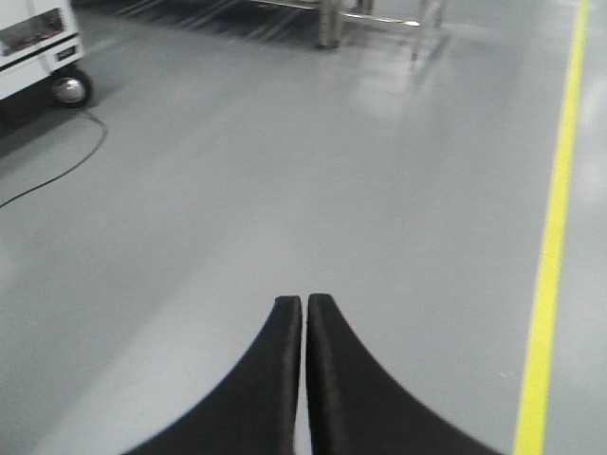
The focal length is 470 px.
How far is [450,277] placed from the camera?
1431 mm

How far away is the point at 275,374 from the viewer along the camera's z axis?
0.080m

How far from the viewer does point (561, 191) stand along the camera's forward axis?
1748mm

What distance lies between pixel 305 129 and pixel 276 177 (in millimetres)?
312

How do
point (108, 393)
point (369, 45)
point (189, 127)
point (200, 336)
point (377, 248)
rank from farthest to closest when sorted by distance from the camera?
point (369, 45) → point (189, 127) → point (377, 248) → point (200, 336) → point (108, 393)

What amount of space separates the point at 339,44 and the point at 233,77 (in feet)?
2.391

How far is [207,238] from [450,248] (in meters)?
0.779

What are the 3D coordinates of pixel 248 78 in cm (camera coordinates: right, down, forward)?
(-29.2, -71.2, 250.0)

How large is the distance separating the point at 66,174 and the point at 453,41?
227.1cm

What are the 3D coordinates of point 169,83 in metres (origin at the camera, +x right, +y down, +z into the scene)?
(-0.694, -0.665, 2.447)

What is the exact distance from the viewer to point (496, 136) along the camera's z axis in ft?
6.692

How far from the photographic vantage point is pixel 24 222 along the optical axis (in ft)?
5.348

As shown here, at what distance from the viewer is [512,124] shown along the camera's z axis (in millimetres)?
2108

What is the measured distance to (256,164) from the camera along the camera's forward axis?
157.1cm

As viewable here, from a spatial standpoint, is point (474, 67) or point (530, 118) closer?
point (530, 118)

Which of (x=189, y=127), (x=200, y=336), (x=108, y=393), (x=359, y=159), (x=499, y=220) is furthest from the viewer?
(x=189, y=127)

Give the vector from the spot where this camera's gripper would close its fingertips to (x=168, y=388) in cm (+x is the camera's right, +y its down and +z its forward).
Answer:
(-28.0, 33.7, 86.1)

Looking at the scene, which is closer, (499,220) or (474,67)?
(499,220)

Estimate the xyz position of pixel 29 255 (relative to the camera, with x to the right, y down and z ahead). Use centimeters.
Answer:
(-86.8, 14.0, 150.5)

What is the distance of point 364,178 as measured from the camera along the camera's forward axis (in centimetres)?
150.6

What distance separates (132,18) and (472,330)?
305.9 centimetres

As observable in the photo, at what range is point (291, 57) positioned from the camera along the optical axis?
2.697 meters

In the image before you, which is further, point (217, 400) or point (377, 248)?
point (377, 248)

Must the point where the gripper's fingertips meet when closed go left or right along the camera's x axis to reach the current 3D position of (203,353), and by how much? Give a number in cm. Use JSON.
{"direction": "left", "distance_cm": 21.8}

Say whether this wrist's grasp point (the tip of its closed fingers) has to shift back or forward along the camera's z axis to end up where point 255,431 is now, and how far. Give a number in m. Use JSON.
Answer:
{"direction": "back", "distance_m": 0.058}

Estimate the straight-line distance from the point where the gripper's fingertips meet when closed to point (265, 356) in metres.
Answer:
0.036

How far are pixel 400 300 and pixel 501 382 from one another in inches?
13.09
